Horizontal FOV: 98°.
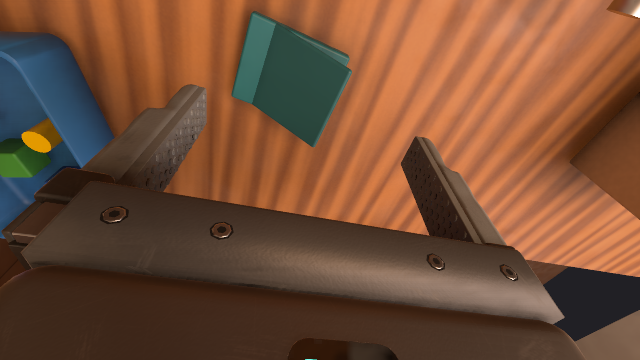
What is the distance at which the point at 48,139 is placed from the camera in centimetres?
20.3

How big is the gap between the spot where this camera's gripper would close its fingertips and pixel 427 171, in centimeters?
6.2

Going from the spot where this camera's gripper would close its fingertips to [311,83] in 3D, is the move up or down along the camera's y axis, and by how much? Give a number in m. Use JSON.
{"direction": "up", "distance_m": 0.036}

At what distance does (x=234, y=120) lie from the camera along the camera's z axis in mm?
228

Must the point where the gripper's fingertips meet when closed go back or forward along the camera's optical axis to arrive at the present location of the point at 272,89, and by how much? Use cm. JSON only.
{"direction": "forward", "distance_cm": 4.7}

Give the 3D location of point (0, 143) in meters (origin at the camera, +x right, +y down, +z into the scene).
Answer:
(-0.255, -0.029, 0.222)

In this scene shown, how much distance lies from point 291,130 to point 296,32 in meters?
0.06

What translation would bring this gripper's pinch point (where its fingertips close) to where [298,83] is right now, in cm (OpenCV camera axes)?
(-1.1, -3.7, 3.5)

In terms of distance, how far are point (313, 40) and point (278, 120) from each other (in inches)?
2.32

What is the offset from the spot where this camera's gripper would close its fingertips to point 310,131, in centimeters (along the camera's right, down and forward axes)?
(-0.3, -0.7, 4.6)

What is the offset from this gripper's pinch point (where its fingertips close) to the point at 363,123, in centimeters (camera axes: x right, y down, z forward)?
(4.0, -2.0, 8.3)

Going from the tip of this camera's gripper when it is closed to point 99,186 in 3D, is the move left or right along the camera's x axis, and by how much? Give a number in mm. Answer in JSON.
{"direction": "left", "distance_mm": 44}

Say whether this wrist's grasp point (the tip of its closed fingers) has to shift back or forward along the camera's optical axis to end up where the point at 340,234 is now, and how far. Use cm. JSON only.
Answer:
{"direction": "back", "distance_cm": 8.4}

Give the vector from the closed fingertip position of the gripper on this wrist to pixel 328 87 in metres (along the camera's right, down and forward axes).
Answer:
(0.009, -0.032, 0.027)

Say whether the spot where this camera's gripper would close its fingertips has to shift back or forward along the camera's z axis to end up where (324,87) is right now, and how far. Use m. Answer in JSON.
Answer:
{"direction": "forward", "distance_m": 0.028}

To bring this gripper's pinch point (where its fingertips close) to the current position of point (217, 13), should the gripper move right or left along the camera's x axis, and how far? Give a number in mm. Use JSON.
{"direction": "left", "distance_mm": 63}

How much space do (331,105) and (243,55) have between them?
2.75 inches

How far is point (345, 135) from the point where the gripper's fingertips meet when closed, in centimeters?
9.4

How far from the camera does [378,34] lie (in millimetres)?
190

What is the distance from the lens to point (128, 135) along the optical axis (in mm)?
93
